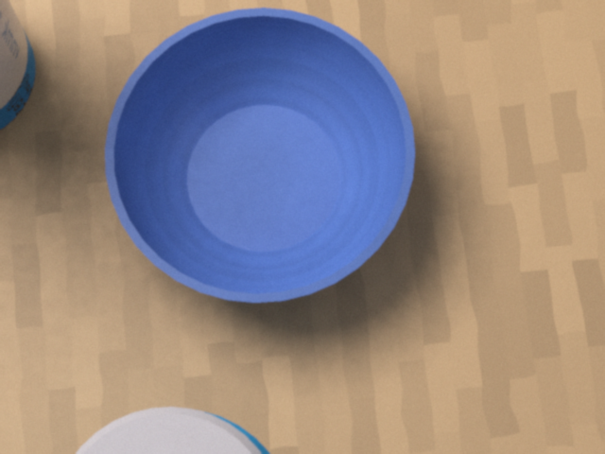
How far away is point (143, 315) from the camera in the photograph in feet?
1.716

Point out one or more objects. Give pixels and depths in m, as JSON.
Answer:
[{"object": "bowl", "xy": [259, 155], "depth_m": 0.534}]

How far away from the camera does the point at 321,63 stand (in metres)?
0.528

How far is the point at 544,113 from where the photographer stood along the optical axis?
1.771ft

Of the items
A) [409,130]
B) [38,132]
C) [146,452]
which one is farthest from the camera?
[38,132]

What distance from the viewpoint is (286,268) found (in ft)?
1.693

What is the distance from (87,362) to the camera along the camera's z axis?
519mm

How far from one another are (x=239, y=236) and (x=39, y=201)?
2.85 inches

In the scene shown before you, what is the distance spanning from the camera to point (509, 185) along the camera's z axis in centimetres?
53.3

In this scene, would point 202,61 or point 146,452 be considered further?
point 202,61

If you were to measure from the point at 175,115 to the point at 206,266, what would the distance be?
0.056 metres

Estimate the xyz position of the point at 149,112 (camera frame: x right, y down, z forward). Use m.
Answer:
(-0.052, -0.039, 0.523)

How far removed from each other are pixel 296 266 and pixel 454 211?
0.060 metres

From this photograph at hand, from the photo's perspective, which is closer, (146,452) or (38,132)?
(146,452)

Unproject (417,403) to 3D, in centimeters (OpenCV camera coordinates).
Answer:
(3.9, 5.9, 51.3)

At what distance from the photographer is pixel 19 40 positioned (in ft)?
1.692

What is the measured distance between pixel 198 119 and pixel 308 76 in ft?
0.137

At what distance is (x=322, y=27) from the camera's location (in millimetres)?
516
